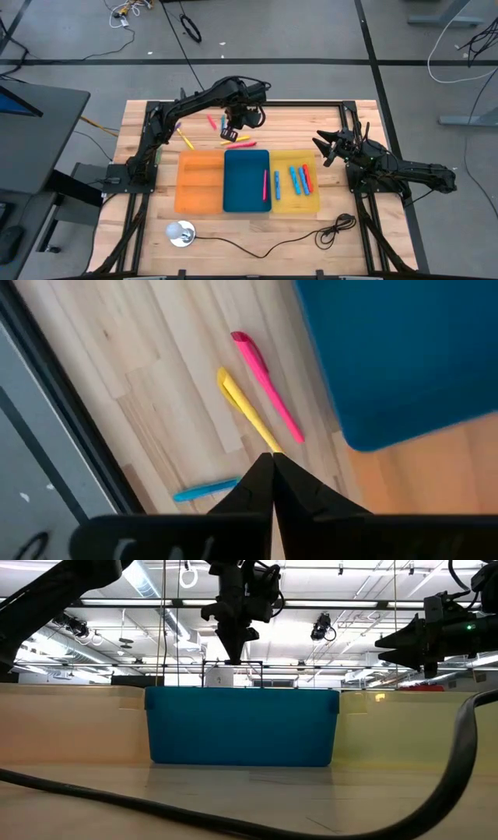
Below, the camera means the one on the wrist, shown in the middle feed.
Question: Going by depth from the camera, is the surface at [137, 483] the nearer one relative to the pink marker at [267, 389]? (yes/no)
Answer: no

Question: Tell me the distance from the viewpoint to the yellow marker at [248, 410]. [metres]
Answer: The depth of the yellow marker at [248, 410] is 0.272 metres.

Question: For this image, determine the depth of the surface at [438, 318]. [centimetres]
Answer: The camera sees the surface at [438, 318] at a depth of 23.7 centimetres.

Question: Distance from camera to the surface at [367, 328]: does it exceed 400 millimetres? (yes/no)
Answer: no

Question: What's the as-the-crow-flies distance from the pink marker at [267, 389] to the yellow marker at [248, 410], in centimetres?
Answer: The distance separating the pink marker at [267, 389] and the yellow marker at [248, 410] is roughly 3.1 centimetres.

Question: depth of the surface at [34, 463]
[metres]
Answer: The z-distance from the camera to the surface at [34, 463] is 0.303 metres.

